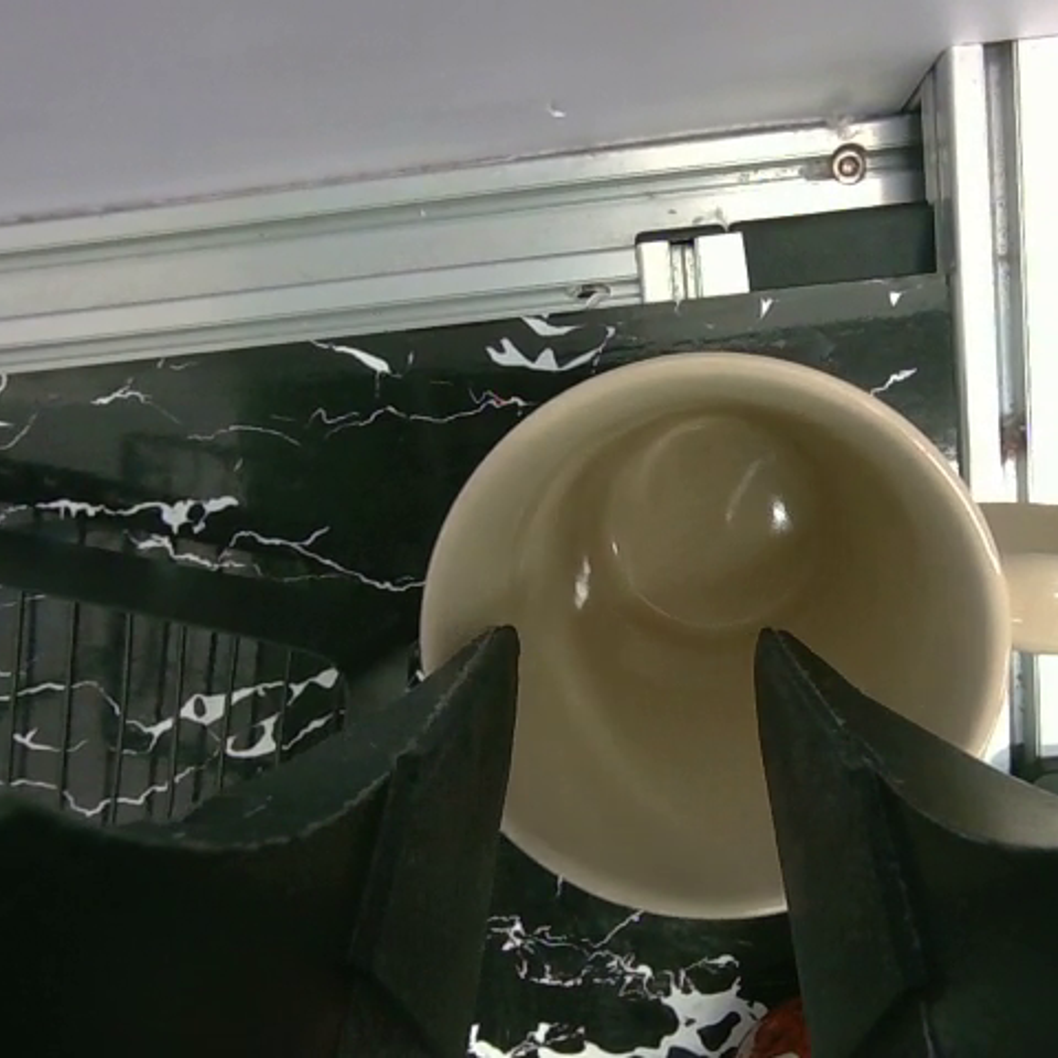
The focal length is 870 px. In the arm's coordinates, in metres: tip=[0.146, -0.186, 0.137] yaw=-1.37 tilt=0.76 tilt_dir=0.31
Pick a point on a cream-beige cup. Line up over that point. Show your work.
Cream-beige cup: pixel (695, 501)
Where the gripper would land: (676, 558)
Gap right in the picture ≈ 0.006 m
Gap up in the picture ≈ 0.017 m
Picture right, in the arm's axes = (cos(yaw), sin(yaw)) = (cos(-1.37), sin(-1.37)) = (0.199, -0.980)
Picture up, in the arm's axes = (-sin(yaw), cos(yaw)) = (0.980, 0.199)
Move = gap right × picture right + gap up × picture up = 0.006 × (0.199, -0.980) + 0.017 × (0.980, 0.199) = (0.018, -0.002) m
Goal = tip + move = (0.146, -0.186) + (0.018, -0.002) = (0.164, -0.188) m
Length of the move = √(0.018² + (-0.002)²) = 0.018 m
Lined up to begin with (within 0.02 m)? 0.018 < 0.02, so yes
